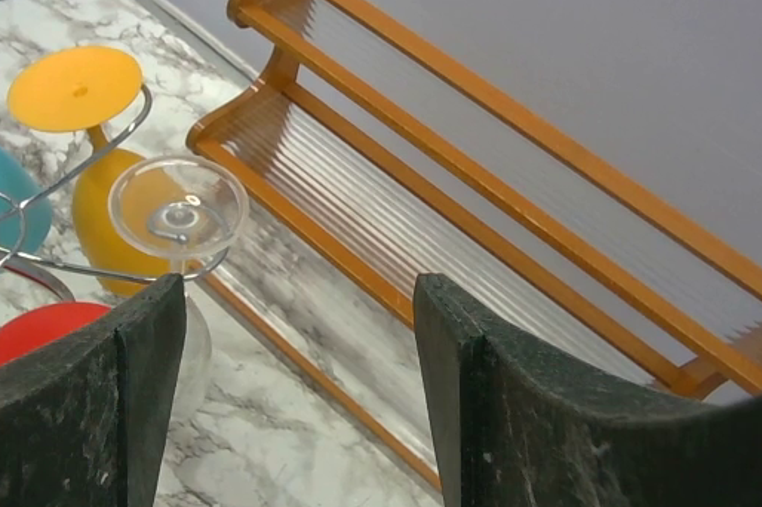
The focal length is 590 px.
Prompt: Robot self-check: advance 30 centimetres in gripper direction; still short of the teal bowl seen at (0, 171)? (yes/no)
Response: no

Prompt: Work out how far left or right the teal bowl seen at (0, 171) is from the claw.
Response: 21.2 centimetres to the left

